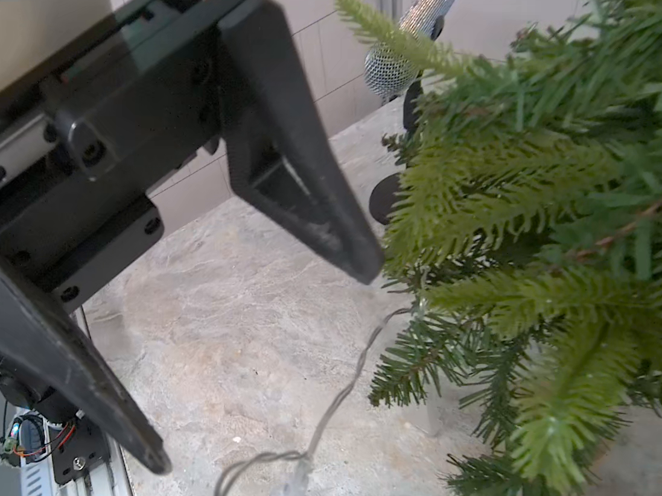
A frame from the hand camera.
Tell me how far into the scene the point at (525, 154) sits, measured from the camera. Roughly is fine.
about 0.18 m
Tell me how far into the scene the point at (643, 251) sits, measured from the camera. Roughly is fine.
about 0.17 m
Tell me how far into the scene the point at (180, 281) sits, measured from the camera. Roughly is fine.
about 0.63 m
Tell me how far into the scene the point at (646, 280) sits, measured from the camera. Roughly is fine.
about 0.17 m
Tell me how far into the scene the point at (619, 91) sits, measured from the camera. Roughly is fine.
about 0.18 m
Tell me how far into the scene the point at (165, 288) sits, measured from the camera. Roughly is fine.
about 0.63 m
